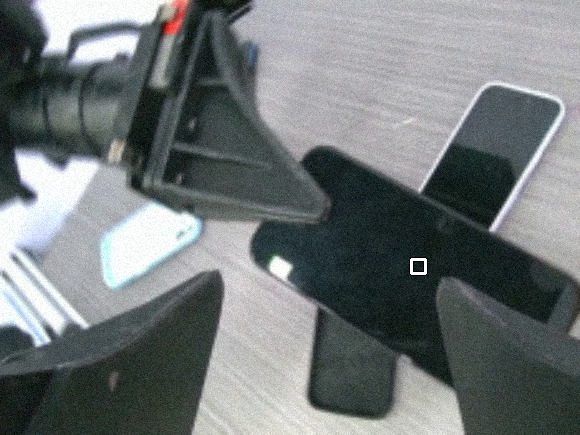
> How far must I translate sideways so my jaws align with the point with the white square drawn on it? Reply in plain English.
Lining my fingers up with the point with the white square drawn on it takes a sideways move of 4.0 cm to the right.
